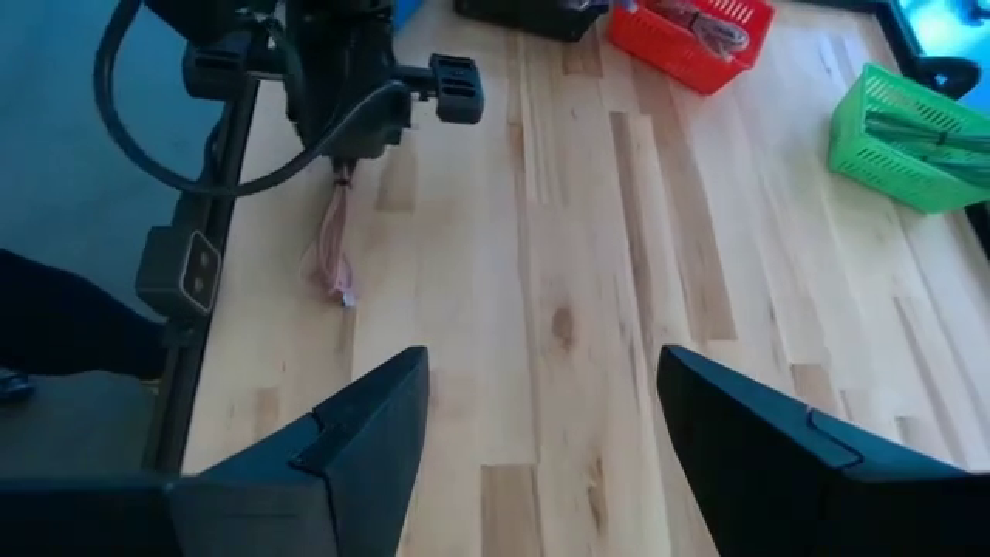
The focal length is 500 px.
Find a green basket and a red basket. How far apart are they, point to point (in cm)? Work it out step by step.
Green basket: pixel (885, 164), depth: about 49.4 cm
Red basket: pixel (647, 36), depth: about 49.9 cm
Difference in the image plane: about 27.0 cm
Depth difference = 49.9 - 49.4 = 0.5 cm
Total distance = sqrt(difference in the image plane^2 + depth difference^2) = sqrt(27.0^2 + 0.5^2) = 27.0 cm
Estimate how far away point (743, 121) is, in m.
0.527
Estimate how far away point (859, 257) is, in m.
0.488
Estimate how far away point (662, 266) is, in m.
0.435
